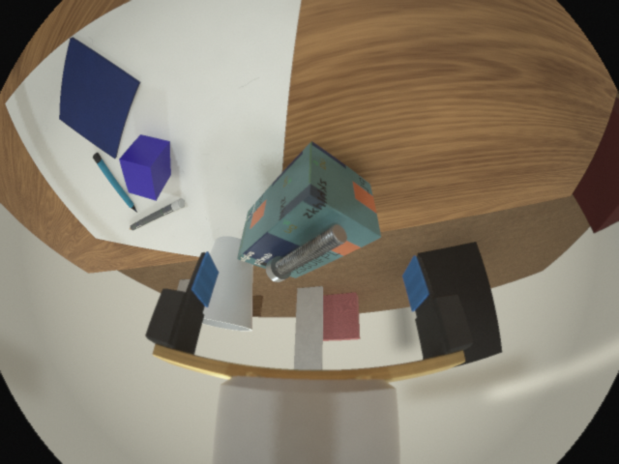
Depth of the pencil at [159, 214] from the viewer?
[A] 0.092 m
[B] 0.022 m
[C] 0.045 m
[D] 0.189 m
-> D
What's the camera's distance to the pen at [113, 181]?
[A] 0.318 m
[B] 0.147 m
-> B
The cup at [230, 288] is how far from the camera?
[A] 0.407 m
[B] 0.202 m
-> B
Camera distance of the bolt at [306, 253]?
[A] 0.316 m
[B] 0.201 m
[C] 0.128 m
-> C
